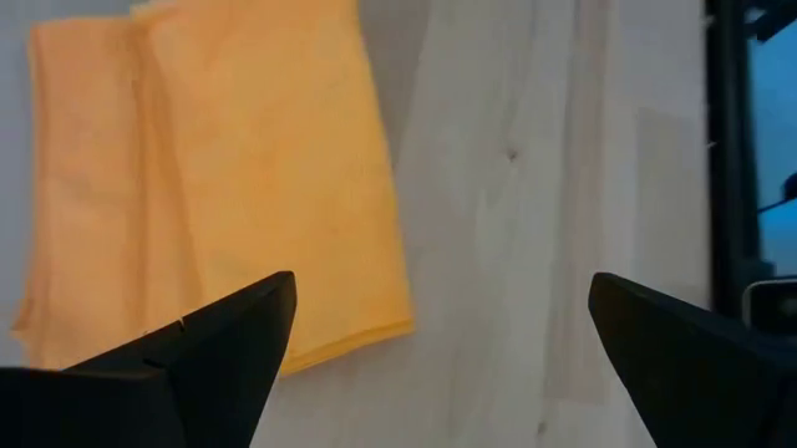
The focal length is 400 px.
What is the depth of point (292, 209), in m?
0.219
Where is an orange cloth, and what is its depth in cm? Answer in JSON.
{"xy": [214, 186], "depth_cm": 21.8}
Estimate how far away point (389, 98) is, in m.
0.245
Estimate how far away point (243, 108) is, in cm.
23.1
